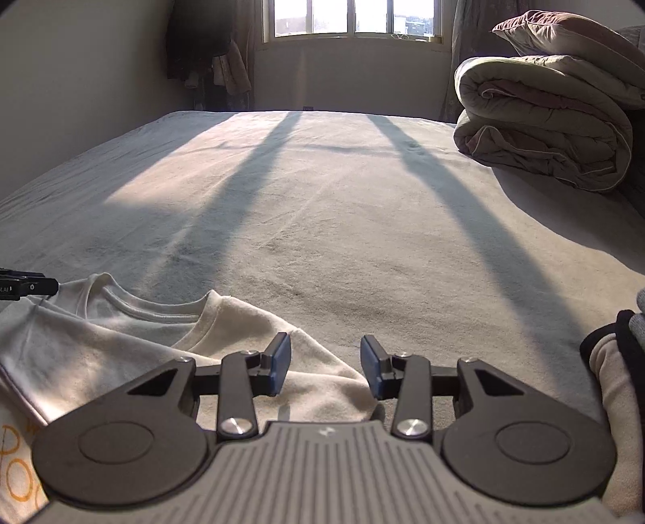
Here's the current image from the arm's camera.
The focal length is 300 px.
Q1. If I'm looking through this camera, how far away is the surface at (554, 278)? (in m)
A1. Approx. 0.252 m

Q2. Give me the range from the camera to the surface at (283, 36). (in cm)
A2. Approx. 190.0 cm

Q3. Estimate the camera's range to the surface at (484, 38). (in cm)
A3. Approx. 134.8 cm

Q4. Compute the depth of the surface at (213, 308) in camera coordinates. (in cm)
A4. Approx. 21.2 cm

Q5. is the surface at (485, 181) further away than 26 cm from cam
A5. Yep

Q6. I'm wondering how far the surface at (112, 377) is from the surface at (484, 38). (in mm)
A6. Approx. 2348 mm

